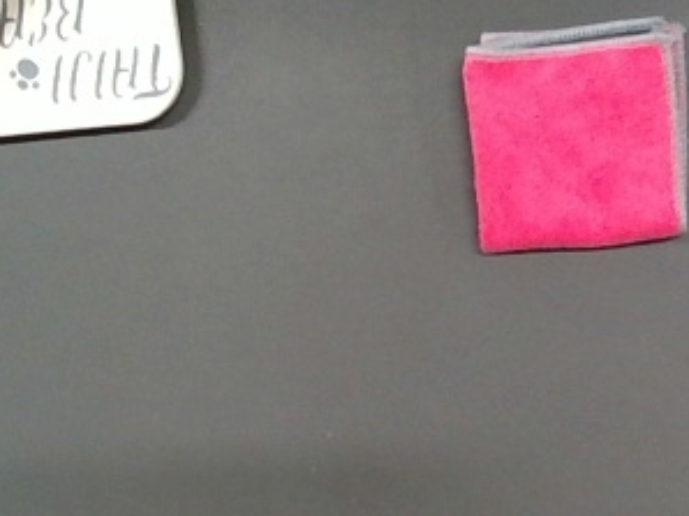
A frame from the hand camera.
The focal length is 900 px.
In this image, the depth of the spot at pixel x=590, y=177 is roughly 0.507 m.
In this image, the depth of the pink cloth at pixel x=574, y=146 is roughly 0.509 m.
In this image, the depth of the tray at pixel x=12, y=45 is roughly 0.618 m.
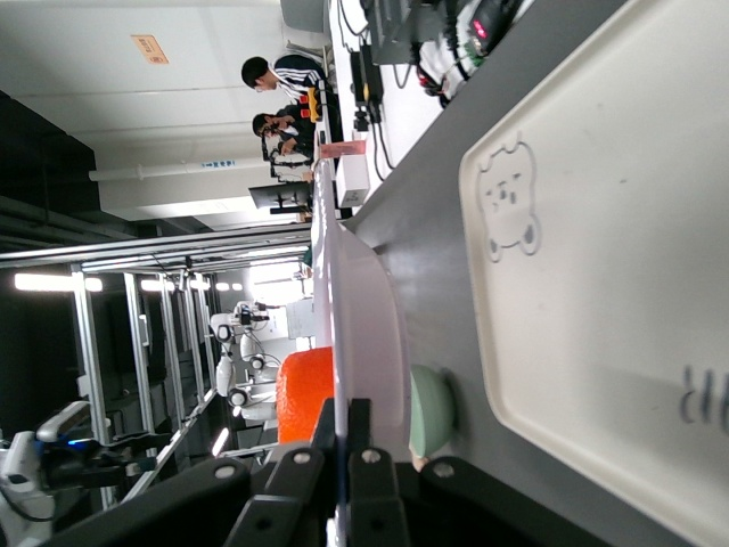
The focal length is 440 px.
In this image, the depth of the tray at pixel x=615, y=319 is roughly 0.267 m.
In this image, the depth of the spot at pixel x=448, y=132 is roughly 0.518 m.
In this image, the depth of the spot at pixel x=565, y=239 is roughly 0.308 m.
